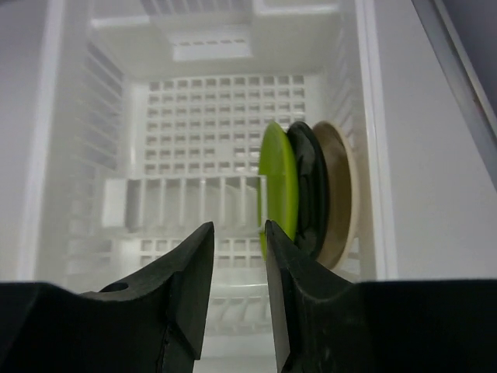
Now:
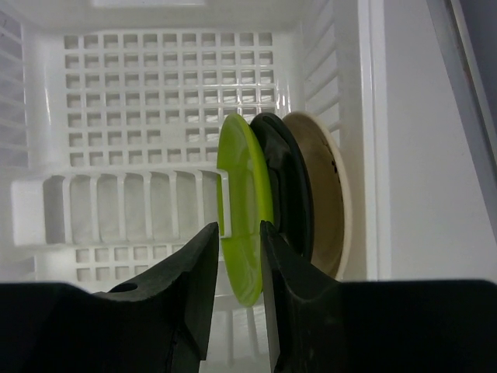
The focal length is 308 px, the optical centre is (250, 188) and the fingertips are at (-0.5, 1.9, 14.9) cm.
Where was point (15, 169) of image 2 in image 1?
[110, 171]
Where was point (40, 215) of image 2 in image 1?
[122, 205]
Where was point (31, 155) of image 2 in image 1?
[119, 163]
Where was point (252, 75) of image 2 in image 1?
[287, 107]
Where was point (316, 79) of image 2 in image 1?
[335, 105]
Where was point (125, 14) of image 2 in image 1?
[194, 65]
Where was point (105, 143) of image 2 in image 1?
[172, 157]
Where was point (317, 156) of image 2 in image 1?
[336, 157]
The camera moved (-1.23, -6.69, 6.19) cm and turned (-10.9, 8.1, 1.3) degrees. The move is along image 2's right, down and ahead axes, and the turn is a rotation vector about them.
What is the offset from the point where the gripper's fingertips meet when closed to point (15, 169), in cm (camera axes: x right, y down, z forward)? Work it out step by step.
In image 1: (110, 171)
Lens distortion: small
Without the rotation = (110, 171) rotated by (10.9, -8.1, -1.3) degrees = (47, 111)
Parallax in y = 111 - 169 = -58 px
Pixels from centre = 111 - 188 = -77 px
Depth = (focal length × move down - pixels from centre × move ahead) / parallax = (308 × (-6.69) - (-77) × 6.19) / (-58) = (-2060.52 - (-476.63)) / (-58) = -1583.89 / (-58) = 27.3 cm
Right of the camera ≈ -21.1 cm
Down from the camera ≈ -1.7 cm
From the fingertips = (right, down, depth) - fingertips = (-21.1, -1.7, 27.3) - (-0.5, 1.9, 14.9) = (-20.6, -3.6, 12.4) cm
Would closing now pinch that exact spot? no
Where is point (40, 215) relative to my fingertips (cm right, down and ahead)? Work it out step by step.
In image 1: (122, 205)
Lens distortion: small
Without the rotation = (122, 205) rotated by (10.9, -8.1, -1.3) degrees = (66, 149)
Parallax in y = 149 - 215 = -66 px
Pixels from centre = 149 - 188 = -39 px
Depth = (focal length × move down - pixels from centre × move ahead) / parallax = (308 × (-6.69) - (-39) × 6.19) / (-66) = (-2060.52 - (-241.41)) / (-66) = -1819.11 / (-66) = 27.6 cm
Right of the camera ≈ -19.0 cm
Down from the camera ≈ 2.4 cm
From the fingertips = (right, down, depth) - fingertips = (-19.0, 2.4, 27.6) - (-0.5, 1.9, 14.9) = (-18.5, 0.5, 12.7) cm
Would closing now pinch that exact spot? no
